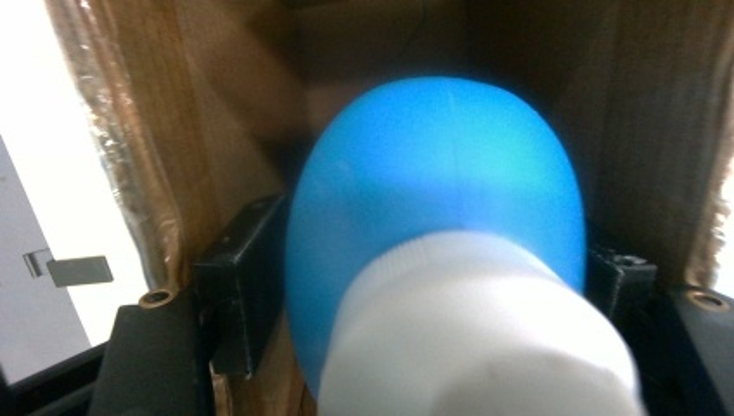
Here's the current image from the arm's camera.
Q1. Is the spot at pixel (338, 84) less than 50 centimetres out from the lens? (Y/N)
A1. Y

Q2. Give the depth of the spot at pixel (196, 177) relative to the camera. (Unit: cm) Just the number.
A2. 6.9

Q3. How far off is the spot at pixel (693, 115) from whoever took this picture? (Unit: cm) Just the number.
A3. 6.2

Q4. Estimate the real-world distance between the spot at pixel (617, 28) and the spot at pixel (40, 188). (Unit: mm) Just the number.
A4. 314

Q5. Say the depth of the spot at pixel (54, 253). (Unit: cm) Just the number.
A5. 26.0

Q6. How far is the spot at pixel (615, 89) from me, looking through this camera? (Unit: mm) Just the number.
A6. 73

